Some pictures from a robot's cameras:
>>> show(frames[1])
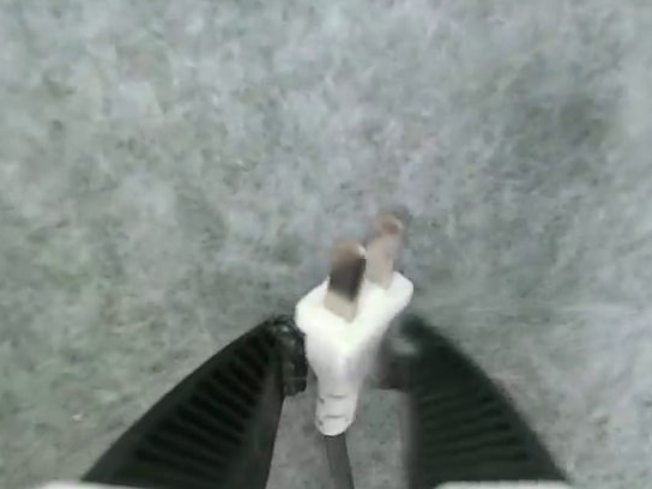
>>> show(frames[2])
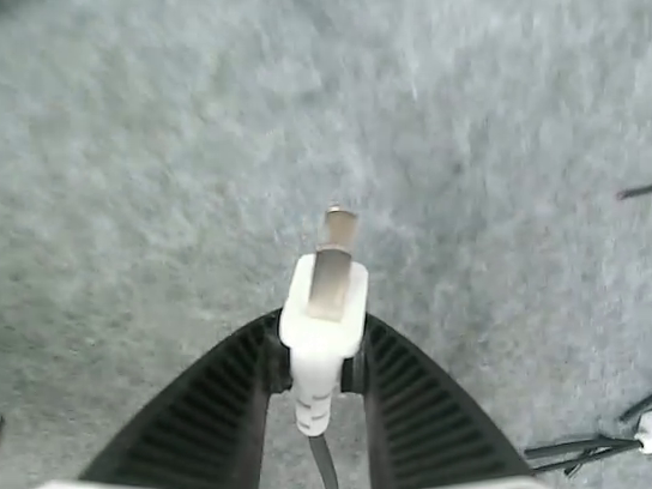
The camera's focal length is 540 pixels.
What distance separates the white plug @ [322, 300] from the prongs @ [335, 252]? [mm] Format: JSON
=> {"value_mm": 12}
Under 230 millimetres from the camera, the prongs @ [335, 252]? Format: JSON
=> {"value": true}
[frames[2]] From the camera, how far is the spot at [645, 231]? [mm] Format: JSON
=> {"value_mm": 262}
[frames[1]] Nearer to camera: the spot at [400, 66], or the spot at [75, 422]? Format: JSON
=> {"value": "spot at [400, 66]"}
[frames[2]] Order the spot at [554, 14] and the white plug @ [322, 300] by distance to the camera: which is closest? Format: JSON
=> {"value": "white plug @ [322, 300]"}
